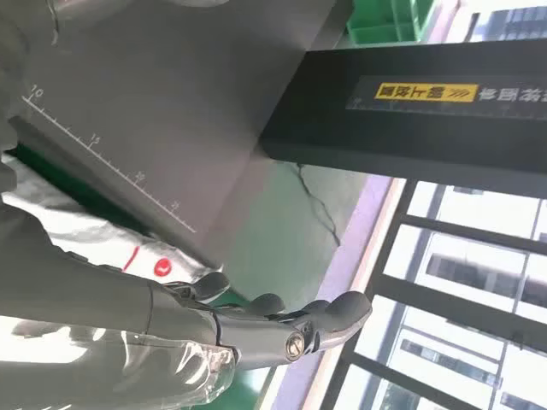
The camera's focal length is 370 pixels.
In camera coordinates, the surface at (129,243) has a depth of 33 cm.
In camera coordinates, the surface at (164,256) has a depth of 36 cm.
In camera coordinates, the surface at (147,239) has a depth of 35 cm.
